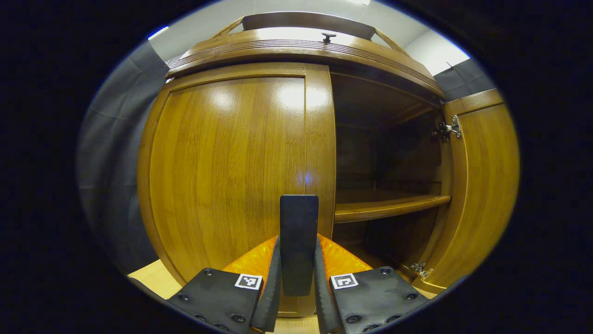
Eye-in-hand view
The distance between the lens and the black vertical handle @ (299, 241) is 11 cm.
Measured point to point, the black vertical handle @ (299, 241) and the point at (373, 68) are 28 cm apart.
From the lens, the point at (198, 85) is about 15 cm away.
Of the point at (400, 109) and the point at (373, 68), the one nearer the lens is the point at (373, 68).
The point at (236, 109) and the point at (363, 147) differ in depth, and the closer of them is the point at (236, 109).
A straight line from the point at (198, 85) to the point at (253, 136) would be 13 cm long.
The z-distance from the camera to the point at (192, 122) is 15 cm.
